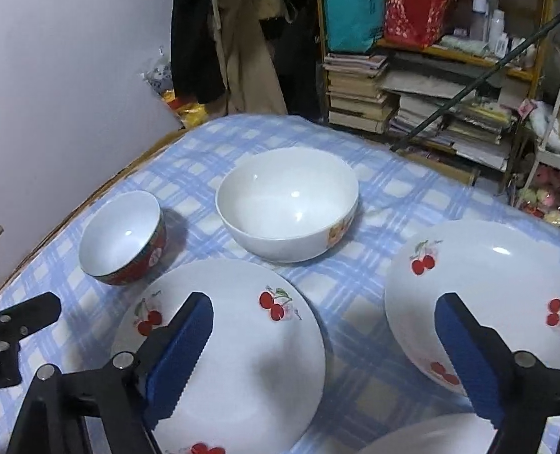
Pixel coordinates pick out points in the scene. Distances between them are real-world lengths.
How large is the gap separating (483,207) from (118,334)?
16.22 inches

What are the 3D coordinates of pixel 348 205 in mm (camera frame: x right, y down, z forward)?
(64, -20, 286)

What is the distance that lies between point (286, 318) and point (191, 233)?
15.7 cm

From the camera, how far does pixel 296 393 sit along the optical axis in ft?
0.69

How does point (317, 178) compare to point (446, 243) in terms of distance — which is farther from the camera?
point (317, 178)

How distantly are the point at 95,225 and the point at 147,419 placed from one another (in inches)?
12.53

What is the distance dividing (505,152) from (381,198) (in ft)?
2.47

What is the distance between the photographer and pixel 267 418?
20.5cm

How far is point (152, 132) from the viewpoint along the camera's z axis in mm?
1187

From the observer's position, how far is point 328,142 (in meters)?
0.43

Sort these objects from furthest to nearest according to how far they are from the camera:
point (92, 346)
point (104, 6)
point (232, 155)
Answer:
point (104, 6) > point (232, 155) > point (92, 346)

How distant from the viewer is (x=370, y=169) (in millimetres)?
370

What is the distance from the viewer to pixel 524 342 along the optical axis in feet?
0.63

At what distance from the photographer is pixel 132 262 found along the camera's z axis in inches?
10.35

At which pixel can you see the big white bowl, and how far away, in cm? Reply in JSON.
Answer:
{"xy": [287, 206], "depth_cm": 34.0}

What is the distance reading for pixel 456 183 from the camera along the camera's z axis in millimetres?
345

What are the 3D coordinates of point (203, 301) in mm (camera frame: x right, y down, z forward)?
(-28, 26, 106)

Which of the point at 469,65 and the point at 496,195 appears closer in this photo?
the point at 469,65
